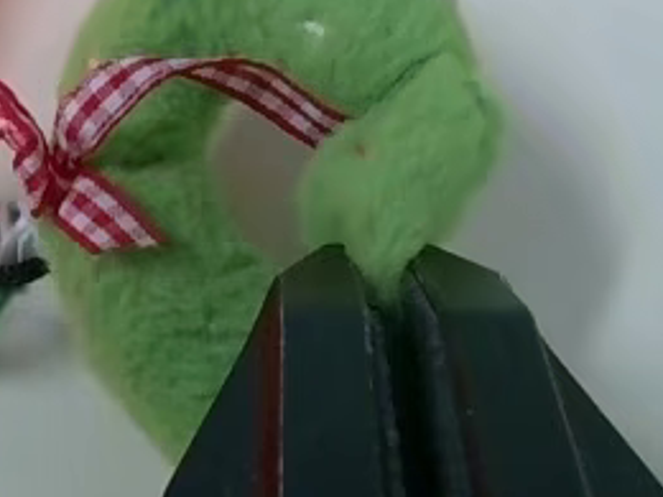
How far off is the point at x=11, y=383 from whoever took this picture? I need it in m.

0.125m

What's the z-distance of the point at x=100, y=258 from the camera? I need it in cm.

10.5cm

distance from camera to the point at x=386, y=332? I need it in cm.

8.9cm

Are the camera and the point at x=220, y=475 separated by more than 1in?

yep

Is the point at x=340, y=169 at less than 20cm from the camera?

yep

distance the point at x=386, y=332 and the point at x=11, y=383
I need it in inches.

2.3in

